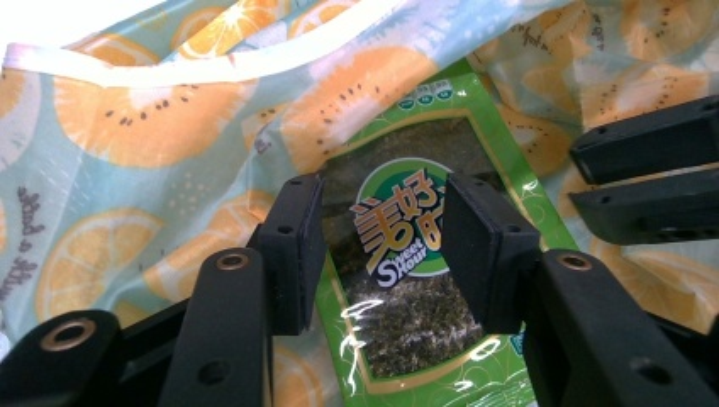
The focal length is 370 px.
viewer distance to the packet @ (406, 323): 131 mm
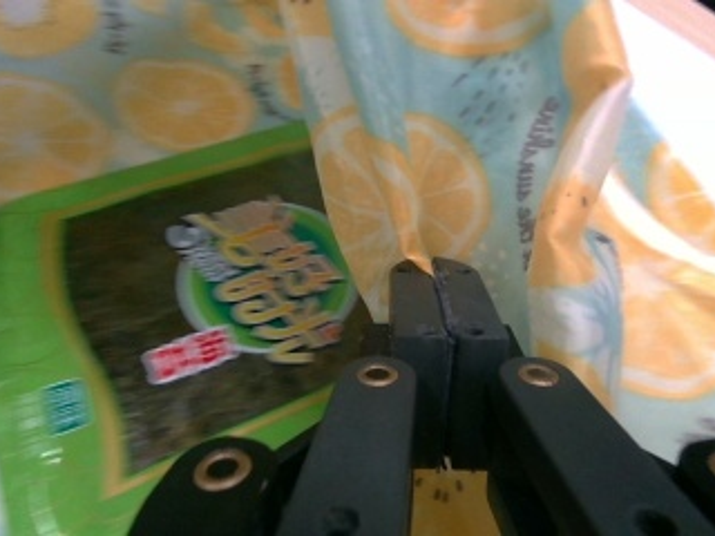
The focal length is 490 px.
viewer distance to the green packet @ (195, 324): 139 mm
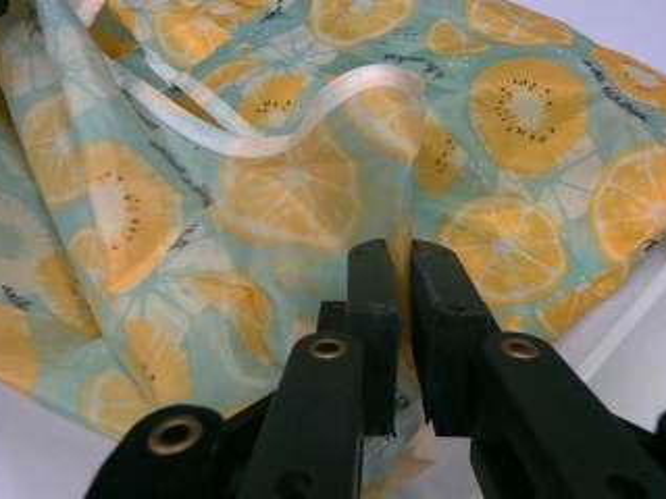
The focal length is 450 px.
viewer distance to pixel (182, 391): 129 mm
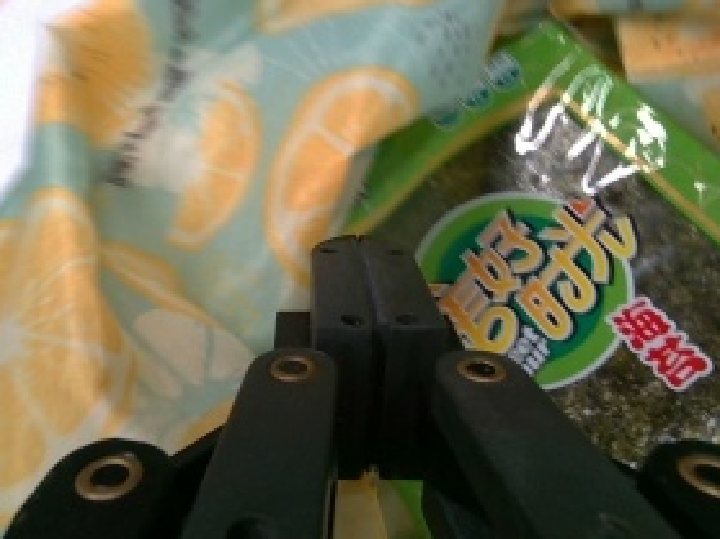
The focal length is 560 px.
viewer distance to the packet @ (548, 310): 136 mm
